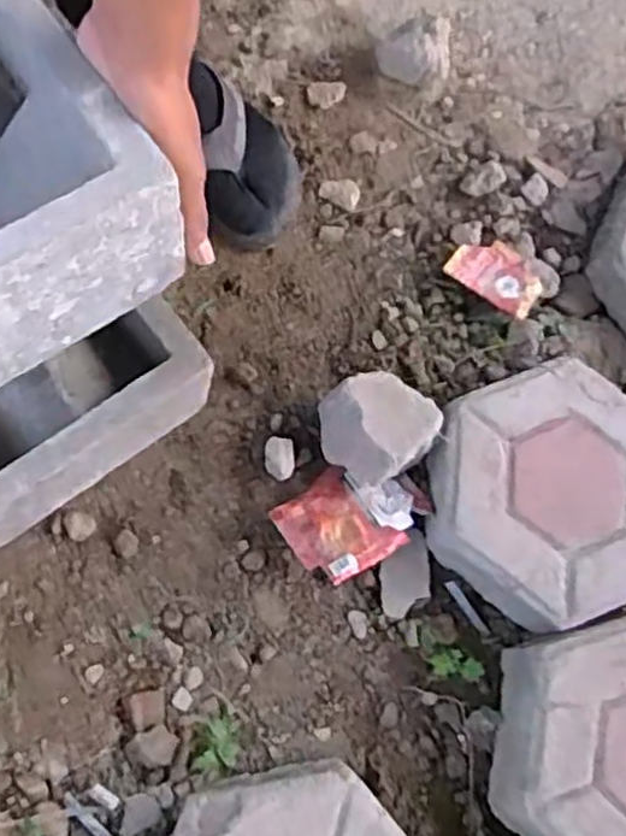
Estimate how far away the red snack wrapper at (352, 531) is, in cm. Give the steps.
Edges: (302, 565), (412, 483)
Physical size ≈ 11.1 cm
Apparent size = √((412 - 302)² + (565 - 483)²) = 137 px
Focal length ≈ 810 px
Distance from the camera = focal length × physical size / apparent size = 810 × 11.1 / 137 = 65.6 cm
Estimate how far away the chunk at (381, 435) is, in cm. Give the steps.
Edges: (319, 421), (444, 421)
Physical size ≈ 10.3 cm
Apparent size = 444 - 319 = 125 px
Distance from the camera = focal length × physical size / apparent size = 810 × 10.3 / 125 = 66.7 cm
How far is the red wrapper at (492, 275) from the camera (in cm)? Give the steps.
Edges: (457, 248), (537, 300)
Physical size ≈ 8.8 cm
Apparent size = √((537 - 457)² + (300 - 248)²) = 95 px
Distance from the camera = focal length × physical size / apparent size = 810 × 8.8 / 95 = 75.0 cm
